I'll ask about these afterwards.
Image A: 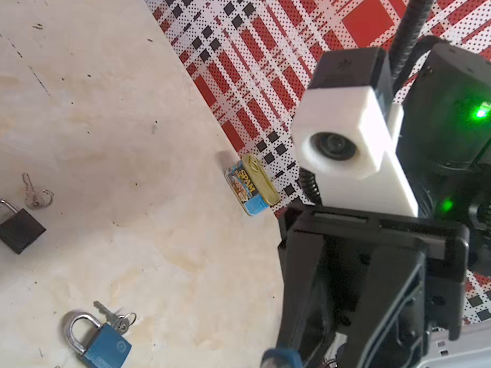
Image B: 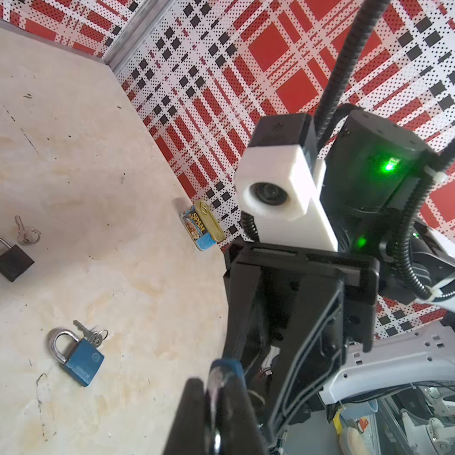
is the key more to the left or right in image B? left
